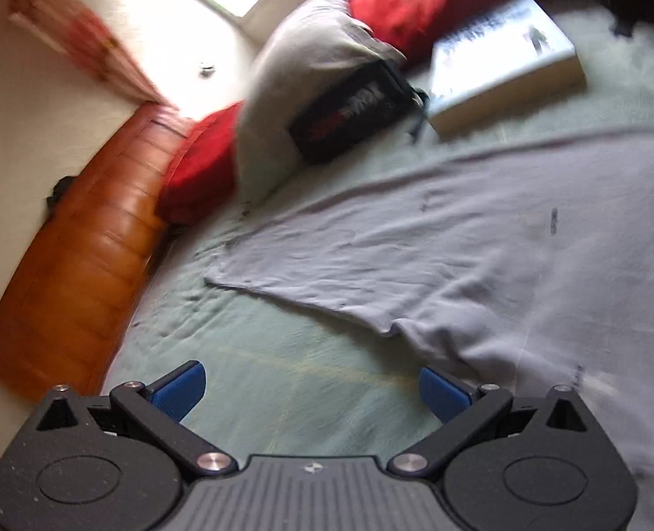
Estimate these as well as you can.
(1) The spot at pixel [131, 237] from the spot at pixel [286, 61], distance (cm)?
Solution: 103.5
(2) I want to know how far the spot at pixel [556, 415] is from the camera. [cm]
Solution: 7.1
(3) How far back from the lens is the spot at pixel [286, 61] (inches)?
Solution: 21.0
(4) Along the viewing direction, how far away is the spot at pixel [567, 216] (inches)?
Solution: 6.4
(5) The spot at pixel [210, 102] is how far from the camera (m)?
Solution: 1.772
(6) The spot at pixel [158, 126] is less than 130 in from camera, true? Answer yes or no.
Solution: Yes.
